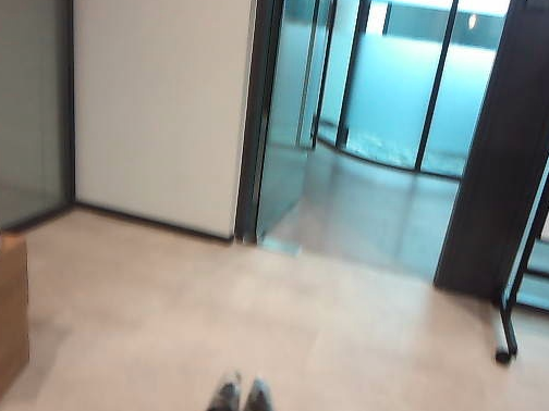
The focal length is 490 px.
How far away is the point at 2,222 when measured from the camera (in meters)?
2.390

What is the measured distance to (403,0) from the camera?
11.065ft

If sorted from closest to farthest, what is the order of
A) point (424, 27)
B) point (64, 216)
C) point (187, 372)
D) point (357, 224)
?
point (187, 372) < point (64, 216) < point (357, 224) < point (424, 27)

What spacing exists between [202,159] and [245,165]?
22.5 cm

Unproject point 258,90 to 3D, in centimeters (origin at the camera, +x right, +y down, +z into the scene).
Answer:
(-7.4, -54.1, 232.6)

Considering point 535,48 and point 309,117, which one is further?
point 309,117

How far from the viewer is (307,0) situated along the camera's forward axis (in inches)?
102.95

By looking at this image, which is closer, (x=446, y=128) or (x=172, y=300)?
(x=172, y=300)

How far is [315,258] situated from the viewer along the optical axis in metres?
2.565

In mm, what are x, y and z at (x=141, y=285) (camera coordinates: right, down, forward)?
(-567, 341, 2131)

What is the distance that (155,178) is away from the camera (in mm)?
2637

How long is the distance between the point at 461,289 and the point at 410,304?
324 mm

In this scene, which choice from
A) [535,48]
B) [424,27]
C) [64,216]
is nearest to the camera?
[535,48]

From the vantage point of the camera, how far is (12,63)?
7.303 ft

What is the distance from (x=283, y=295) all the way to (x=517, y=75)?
4.401 ft

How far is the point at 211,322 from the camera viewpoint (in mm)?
1930

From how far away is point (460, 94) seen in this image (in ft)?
11.123

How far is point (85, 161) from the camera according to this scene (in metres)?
2.739

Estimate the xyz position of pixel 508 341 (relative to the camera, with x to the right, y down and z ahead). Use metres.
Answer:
(0.905, 0.530, 1.901)

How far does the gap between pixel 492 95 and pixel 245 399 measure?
1.550 metres

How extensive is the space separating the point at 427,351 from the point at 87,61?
2.107 meters

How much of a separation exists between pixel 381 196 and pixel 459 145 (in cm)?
65.8

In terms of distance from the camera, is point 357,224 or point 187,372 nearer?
point 187,372
